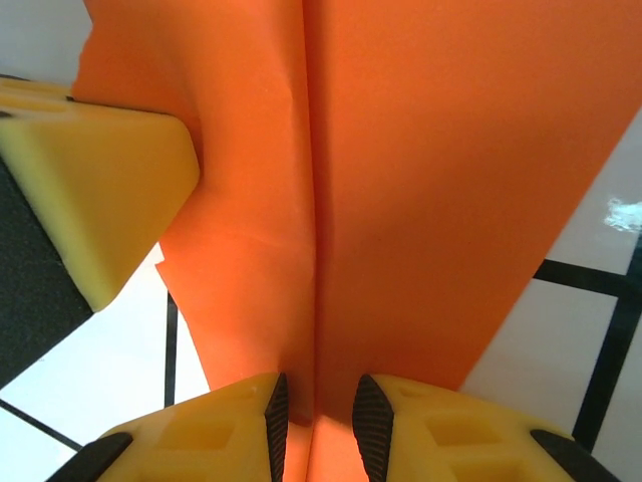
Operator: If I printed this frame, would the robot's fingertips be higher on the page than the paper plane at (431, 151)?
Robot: No.
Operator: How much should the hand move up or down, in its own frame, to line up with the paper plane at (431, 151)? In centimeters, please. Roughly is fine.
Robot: Move 6 cm up.
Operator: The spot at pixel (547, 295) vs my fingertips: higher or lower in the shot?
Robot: In the shot, the spot at pixel (547, 295) appears higher than the fingertips.
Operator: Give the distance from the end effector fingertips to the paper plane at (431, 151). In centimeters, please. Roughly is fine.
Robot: My estimate: 6 cm.
